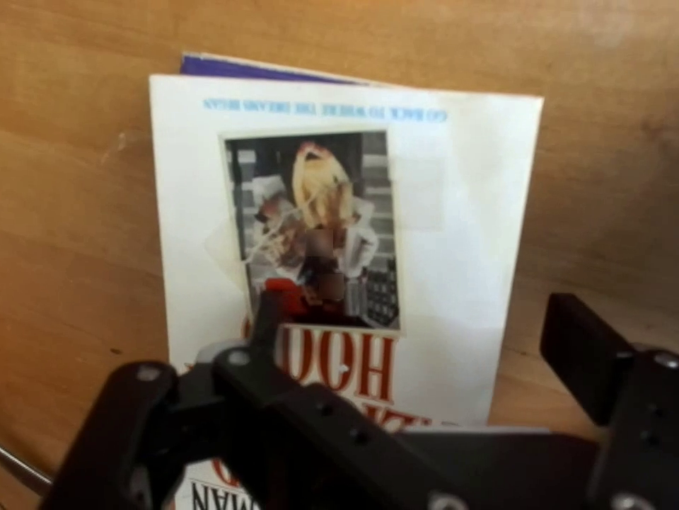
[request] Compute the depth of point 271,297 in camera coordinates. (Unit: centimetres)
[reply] 15.0 cm
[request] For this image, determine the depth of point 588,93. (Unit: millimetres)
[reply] 161 mm
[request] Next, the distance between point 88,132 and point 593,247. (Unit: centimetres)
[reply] 19.9 cm
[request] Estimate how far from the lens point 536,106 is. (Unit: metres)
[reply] 0.128 m
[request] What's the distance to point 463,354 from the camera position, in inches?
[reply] 5.8 in
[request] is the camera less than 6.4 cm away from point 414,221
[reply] no
